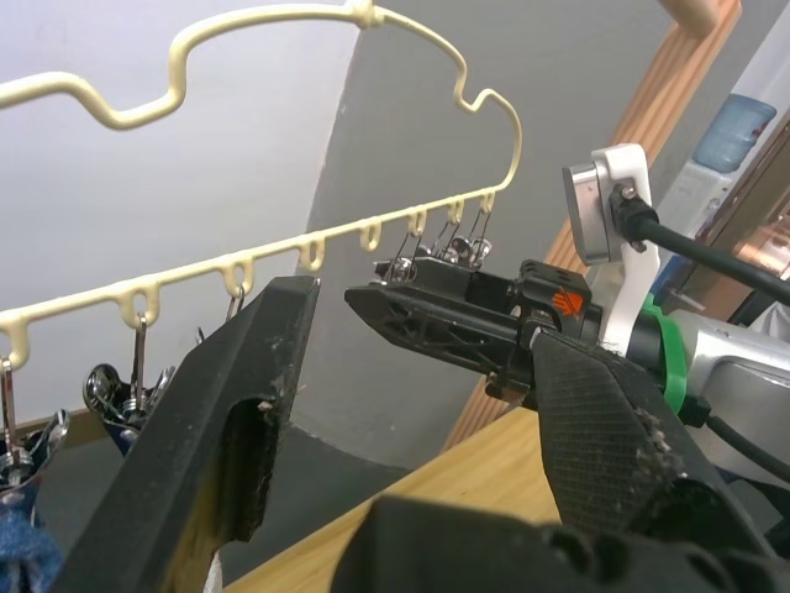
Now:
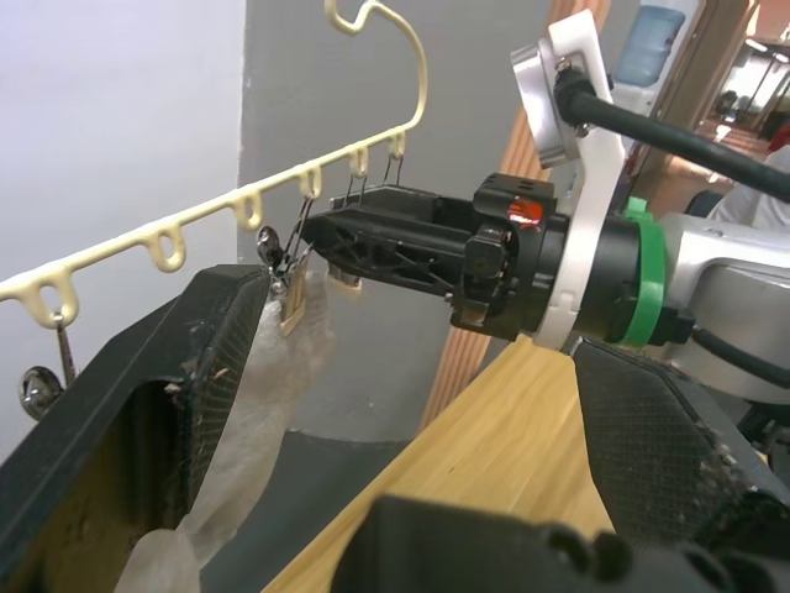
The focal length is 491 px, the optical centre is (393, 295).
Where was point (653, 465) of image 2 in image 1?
on the gripper
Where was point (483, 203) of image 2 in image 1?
moved
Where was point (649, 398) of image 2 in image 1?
on the gripper
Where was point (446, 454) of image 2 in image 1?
[461, 478]
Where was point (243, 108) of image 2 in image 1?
[334, 129]
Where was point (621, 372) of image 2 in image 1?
on the gripper
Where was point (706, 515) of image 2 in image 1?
on the gripper
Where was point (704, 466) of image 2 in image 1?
on the gripper
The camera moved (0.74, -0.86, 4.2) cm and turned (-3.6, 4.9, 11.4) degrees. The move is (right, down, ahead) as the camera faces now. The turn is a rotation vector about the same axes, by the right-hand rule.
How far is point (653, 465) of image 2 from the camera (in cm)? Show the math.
Match in image 1: it moves with the camera, so can't triangulate
Estimated depth ≈ 7.5 cm
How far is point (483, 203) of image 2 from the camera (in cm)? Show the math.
Match in image 1: it moved, so can't triangulate
Estimated depth ≈ 17.9 cm
